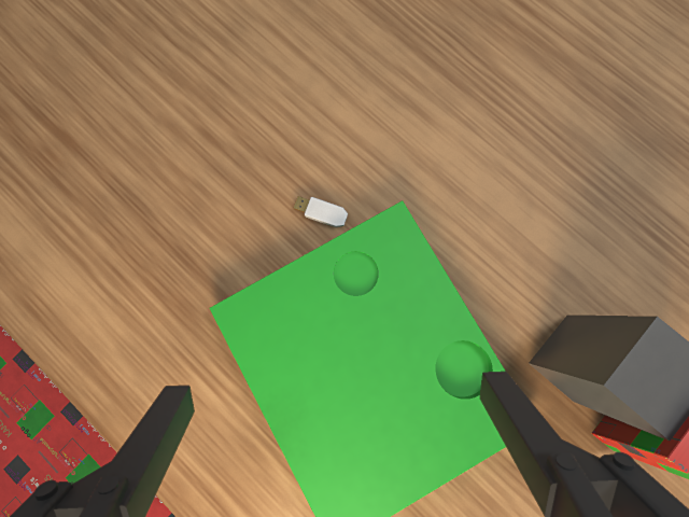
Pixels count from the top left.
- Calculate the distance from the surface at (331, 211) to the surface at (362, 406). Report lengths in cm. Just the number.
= 16.7
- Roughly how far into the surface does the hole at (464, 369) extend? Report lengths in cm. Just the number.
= 0.9
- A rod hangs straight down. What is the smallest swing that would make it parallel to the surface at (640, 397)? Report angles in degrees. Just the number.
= 90
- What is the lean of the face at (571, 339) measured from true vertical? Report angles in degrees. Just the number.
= 0
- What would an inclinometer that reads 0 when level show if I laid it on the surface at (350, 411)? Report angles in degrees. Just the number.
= 0
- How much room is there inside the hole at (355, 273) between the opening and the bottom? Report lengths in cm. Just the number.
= 0.4
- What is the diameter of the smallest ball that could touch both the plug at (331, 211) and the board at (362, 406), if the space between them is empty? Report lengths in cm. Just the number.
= 0.9
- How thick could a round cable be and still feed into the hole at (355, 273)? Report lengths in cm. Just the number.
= 3.8
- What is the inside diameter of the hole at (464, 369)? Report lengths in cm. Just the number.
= 4.7
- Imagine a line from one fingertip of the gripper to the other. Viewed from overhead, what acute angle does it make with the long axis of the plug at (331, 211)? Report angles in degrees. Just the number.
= 22
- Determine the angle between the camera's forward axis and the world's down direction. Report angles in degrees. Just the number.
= 8
